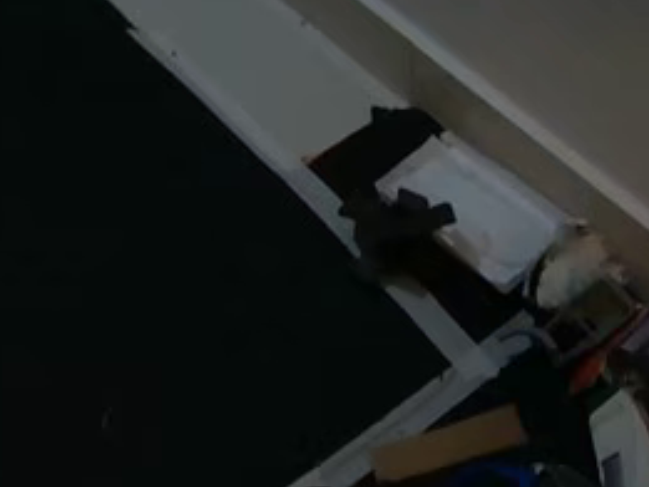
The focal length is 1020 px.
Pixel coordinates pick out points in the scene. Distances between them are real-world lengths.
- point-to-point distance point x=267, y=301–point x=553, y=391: 0.279 m
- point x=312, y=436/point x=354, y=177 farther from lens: Point x=354, y=177
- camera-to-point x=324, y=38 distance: 1.167 m
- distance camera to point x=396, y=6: 1.039 m
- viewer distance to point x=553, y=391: 0.874 m
